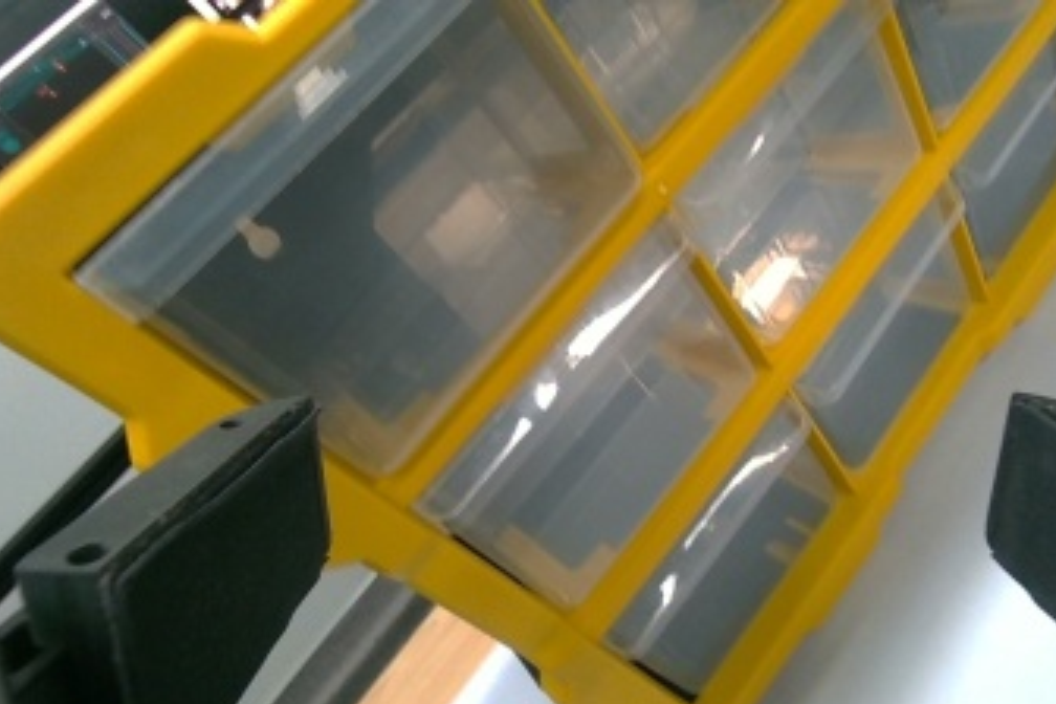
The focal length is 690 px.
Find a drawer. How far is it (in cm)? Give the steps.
Location: (356, 243)
Opposite edges: (228, 376), (544, 60)
Apparent span = √((544 - 228)² + (376 - 60)²) = 447 px
Physical span ≈ 11.0 cm
Distance from the camera = focal length × physical span / apparent span = 690 × 11.0 / 447 = 17.0 cm
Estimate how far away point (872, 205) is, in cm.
27.3
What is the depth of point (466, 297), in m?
0.18
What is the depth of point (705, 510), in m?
0.25
